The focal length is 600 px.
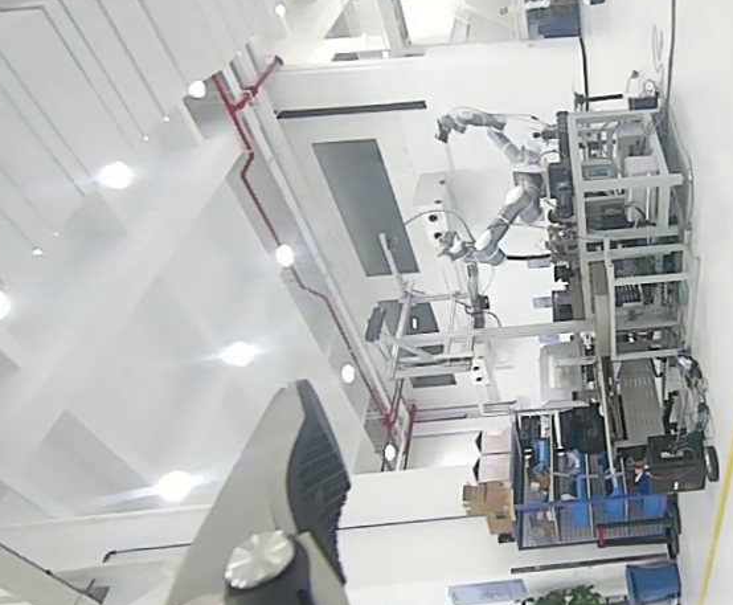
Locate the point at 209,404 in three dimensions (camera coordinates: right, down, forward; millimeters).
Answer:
(-1186, 887, 5808)

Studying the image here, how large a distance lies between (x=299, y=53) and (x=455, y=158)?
5.608 feet

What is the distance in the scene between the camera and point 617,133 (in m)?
4.253

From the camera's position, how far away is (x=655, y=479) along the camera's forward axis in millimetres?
3768

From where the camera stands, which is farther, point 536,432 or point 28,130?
point 536,432

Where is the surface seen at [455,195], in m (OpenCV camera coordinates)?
(0.854, -1.004, 5.729)

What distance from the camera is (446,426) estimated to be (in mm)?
6561

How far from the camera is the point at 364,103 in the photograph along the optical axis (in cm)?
581.4

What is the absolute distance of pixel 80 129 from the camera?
402.3cm

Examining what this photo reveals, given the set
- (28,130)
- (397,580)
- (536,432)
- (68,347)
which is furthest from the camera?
(397,580)

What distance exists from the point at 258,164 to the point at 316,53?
118.6 cm

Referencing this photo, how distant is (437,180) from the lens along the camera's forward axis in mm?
5714

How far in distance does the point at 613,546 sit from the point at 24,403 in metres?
4.588

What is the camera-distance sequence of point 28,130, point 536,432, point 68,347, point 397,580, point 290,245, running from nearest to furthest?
point 28,130 < point 68,347 < point 536,432 < point 397,580 < point 290,245

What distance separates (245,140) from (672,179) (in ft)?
11.884

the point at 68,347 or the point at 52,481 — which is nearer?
the point at 68,347

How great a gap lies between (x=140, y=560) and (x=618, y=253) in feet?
17.103

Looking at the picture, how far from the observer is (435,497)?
5963mm

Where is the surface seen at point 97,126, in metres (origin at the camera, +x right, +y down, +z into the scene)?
(-1.304, -0.929, 4.078)

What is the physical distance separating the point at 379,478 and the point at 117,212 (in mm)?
3138

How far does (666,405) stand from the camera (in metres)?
4.243

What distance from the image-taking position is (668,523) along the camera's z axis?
5.011 m
